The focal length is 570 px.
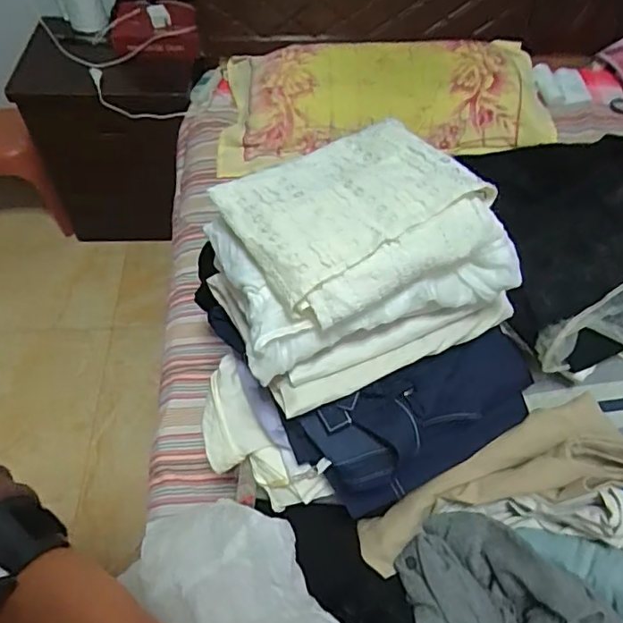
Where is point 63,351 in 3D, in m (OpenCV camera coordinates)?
(-0.639, 0.104, 1.478)

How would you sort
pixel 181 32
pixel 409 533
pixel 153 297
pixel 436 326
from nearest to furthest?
pixel 436 326
pixel 409 533
pixel 181 32
pixel 153 297

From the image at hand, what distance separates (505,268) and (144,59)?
1.252 metres

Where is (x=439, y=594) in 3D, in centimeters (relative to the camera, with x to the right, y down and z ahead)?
(12.6, 27.9, 55.0)

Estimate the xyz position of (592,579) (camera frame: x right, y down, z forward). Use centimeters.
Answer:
(25.5, 24.3, 50.4)

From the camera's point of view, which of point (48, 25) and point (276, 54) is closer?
point (276, 54)

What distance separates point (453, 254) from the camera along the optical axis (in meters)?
0.459

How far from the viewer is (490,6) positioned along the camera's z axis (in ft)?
4.255

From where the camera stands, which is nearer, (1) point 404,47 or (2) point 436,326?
(2) point 436,326

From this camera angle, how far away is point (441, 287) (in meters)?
0.489

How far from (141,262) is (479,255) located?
1.492m

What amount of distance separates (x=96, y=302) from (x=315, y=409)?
49.09 inches

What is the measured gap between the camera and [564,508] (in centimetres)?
52.1

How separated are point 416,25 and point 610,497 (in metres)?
1.224

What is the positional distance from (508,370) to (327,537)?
0.270m

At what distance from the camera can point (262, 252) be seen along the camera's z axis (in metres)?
0.462

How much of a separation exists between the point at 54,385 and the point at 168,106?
2.428 feet

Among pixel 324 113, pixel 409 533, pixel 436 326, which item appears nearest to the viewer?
pixel 436 326

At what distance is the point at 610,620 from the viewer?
1.572 ft

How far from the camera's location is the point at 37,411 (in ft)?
4.728

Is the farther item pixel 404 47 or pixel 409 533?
pixel 404 47

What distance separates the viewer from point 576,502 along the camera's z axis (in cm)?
51.7

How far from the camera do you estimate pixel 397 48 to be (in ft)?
4.139
